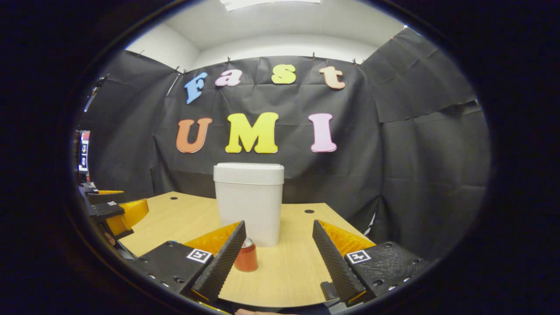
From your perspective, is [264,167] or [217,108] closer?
[264,167]

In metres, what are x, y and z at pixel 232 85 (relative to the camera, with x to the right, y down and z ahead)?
(-0.377, -0.684, 0.880)

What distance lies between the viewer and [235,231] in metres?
0.112

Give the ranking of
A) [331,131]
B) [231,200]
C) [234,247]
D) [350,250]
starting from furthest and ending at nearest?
[331,131]
[231,200]
[234,247]
[350,250]

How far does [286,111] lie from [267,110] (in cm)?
12.6

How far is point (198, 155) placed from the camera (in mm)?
841

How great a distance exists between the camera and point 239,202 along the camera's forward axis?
0.354m

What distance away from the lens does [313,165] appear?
82.8 cm

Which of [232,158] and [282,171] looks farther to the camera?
[232,158]

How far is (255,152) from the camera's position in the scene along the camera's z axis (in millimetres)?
861

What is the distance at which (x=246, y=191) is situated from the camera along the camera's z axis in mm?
353

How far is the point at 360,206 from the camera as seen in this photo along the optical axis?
79.5cm

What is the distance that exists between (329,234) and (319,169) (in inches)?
29.50

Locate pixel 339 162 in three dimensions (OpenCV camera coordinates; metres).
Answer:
(0.366, 0.001, 0.821)

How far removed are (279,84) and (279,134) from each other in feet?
1.509

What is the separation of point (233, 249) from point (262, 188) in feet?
0.858

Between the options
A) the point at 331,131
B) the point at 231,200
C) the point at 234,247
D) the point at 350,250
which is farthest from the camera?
the point at 331,131

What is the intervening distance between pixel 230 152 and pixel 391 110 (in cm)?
112.0

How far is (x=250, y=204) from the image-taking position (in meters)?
0.355

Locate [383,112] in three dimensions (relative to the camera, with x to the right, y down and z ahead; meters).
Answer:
(0.698, -0.386, 0.700)

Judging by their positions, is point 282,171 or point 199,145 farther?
point 199,145

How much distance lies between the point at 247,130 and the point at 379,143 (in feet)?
2.920

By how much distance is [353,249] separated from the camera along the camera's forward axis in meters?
0.073
